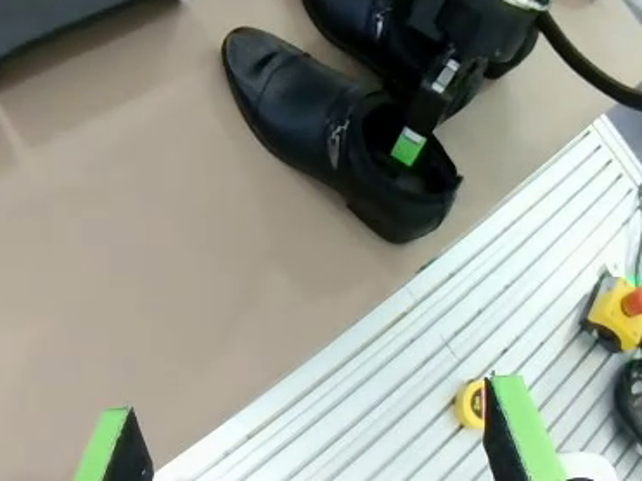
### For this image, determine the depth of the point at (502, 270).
Approx. 32.2 inches

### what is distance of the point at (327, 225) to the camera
Approx. 23.3 inches

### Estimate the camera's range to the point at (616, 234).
Approx. 35.9 inches

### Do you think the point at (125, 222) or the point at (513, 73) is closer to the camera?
The point at (125, 222)

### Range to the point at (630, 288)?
Approx. 31.6 inches

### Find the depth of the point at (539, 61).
Approx. 30.7 inches

